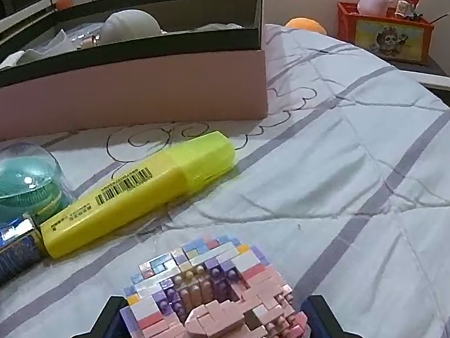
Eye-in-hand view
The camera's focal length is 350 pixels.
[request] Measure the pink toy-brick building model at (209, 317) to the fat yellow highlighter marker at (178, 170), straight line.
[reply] 8.4 centimeters.
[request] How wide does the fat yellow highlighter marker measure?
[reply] 2.3 centimeters.
